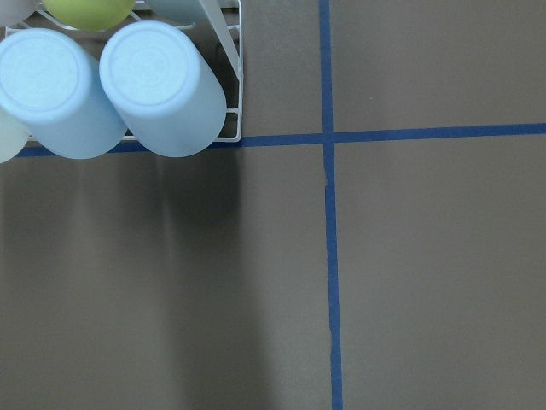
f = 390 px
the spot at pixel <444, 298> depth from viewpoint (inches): 14.5
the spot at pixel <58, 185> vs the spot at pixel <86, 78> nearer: spot at pixel <86, 78>
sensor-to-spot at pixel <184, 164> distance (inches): 15.0
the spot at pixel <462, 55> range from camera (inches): 14.5
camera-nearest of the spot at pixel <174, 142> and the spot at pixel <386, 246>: spot at pixel <174, 142>
